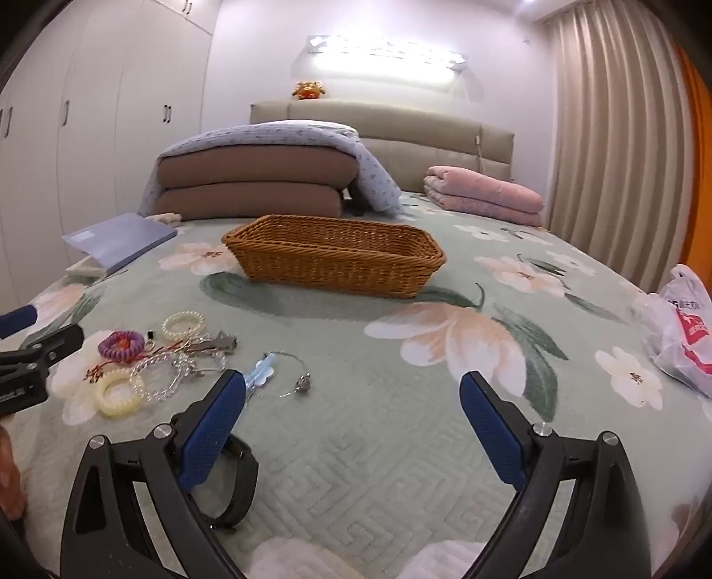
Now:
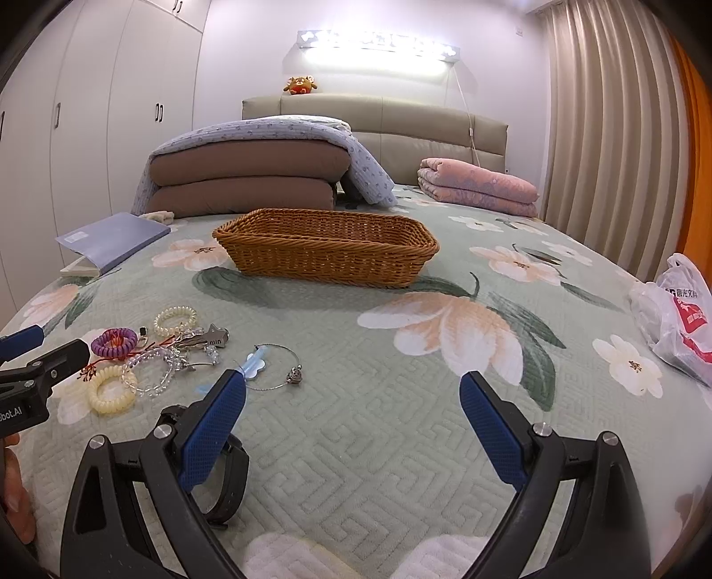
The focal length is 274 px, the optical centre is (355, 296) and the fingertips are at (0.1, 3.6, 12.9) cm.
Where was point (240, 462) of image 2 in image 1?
[250, 468]
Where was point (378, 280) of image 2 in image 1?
[386, 290]
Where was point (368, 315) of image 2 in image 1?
[375, 325]
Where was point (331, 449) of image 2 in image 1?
[338, 456]
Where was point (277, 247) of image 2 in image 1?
[286, 255]
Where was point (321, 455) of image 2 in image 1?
[329, 462]
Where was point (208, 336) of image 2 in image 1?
[217, 342]
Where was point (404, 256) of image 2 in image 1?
[412, 267]
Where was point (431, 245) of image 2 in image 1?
[438, 256]
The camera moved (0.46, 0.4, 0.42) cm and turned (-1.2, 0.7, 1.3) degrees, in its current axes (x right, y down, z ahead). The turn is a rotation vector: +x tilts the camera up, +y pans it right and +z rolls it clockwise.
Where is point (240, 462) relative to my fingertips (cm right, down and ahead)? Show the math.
In image 1: (250, 468)
Lens distortion: too large to triangulate
Depth ≈ 12.7 cm
Right of the camera ≈ -6.6 cm
Down from the camera ≈ 9.6 cm
From the fingertips = (right, down, depth) - fingertips = (-6.6, 9.6, 12.7) - (0.1, 3.6, 12.9) = (-6.7, 6.0, -0.2) cm
Is that point where the fingertips would close? no
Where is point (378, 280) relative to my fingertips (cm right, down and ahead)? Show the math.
In image 1: (386, 290)
Lens distortion: small
Corrected for the turn = (386, 290) rotated by (1.2, -0.7, -1.3) degrees = (382, 284)
Parallax in x = 382 - 378 = 4 px, too small to triangulate
Depth ≈ 34.1 cm
Right of the camera = (x - centre x) × depth / focal length = (378 - 355) × 34.1 / 274 = 2.9 cm
Down from the camera = (y - centre y) × depth / focal length = (280 - 296) × 34.1 / 274 = -2.0 cm
From the fingertips = (right, down, depth) - fingertips = (2.9, -2.0, 34.1) - (0.1, 3.6, 12.9) = (2.8, -5.6, 21.2) cm
Is that point where the fingertips would close? no
